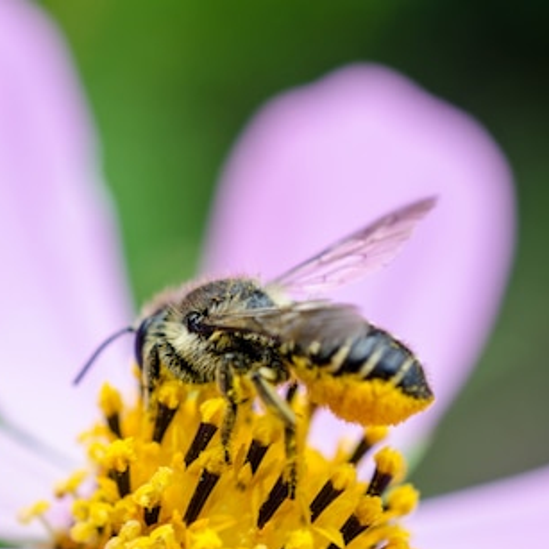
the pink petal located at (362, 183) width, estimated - 1.7 cm
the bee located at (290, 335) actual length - 1.0 cm
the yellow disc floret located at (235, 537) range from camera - 8.4 cm
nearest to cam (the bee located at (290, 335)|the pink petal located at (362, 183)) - the bee
